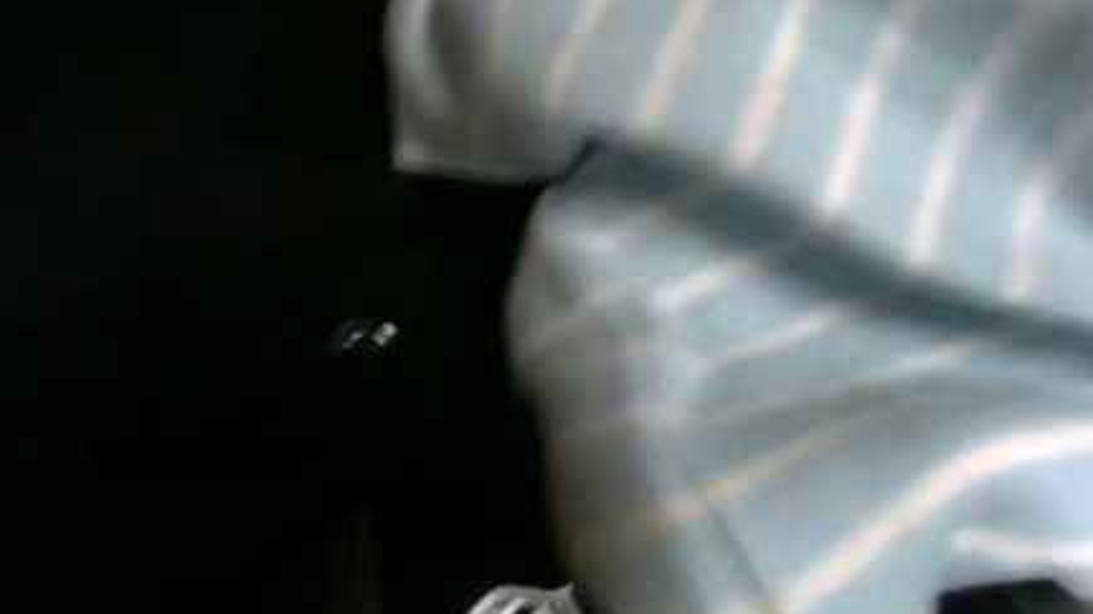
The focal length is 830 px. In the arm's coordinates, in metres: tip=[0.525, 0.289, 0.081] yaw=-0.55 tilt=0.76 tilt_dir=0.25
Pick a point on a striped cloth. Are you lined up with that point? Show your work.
Striped cloth: at (987, 285)
Going straight down, the gripper lands at: (641, 539)
Error right in the image ≈ 0.026 m
Error up in the image ≈ 0.030 m
Image right, in the arm's axes = (cos(yaw), sin(yaw)) = (cos(-0.55), sin(-0.55)) = (0.853, -0.523)
Image up, in the arm's axes = (-sin(yaw), cos(yaw)) = (0.523, 0.853)
Move = error right * image right + error up * image up = 0.026 * (0.853, -0.523) + 0.030 * (0.523, 0.853) = (0.038, 0.012) m
Target = tip + move = (0.525, 0.289) + (0.038, 0.012) = (0.563, 0.301) m
Length of the move = sqrt(0.038^2 + 0.012^2) = 0.040 m
Lined up (within 0.02 m)? 0.040 >= 0.02, so no
